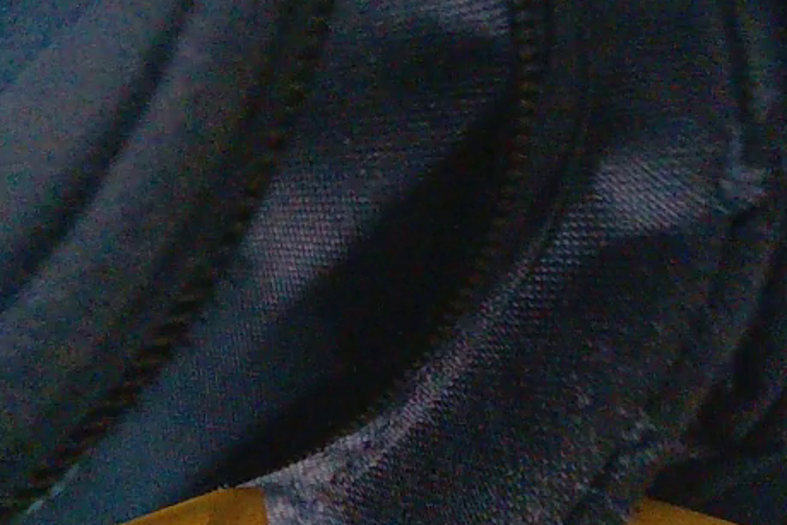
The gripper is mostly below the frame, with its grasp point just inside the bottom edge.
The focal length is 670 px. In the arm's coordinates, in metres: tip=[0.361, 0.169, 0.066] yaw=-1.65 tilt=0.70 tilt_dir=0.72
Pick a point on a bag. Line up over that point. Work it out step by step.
Bag: pixel (406, 194)
Spot straight below the gripper: (410, 517)
Offset right in the picture ≈ 0.000 m
Offset up in the picture ≈ 0.046 m
Picture right, in the arm's axes = (cos(yaw), sin(yaw)) = (cos(-1.65), sin(-1.65)) = (-0.079, -0.997)
Picture up, in the arm's axes = (-sin(yaw), cos(yaw)) = (0.997, -0.079)
Move = offset right × picture right + offset up × picture up = 0.000 × (-0.079, -0.997) + 0.046 × (0.997, -0.079) = (0.046, -0.004) m
New position = tip + move = (0.361, 0.169) + (0.046, -0.004) = (0.407, 0.165) m
Length of the move = √(0.046² + (-0.004)²) = 0.046 m
Lined up already (within 0.02 m)? 0.046 ≥ 0.02, so no
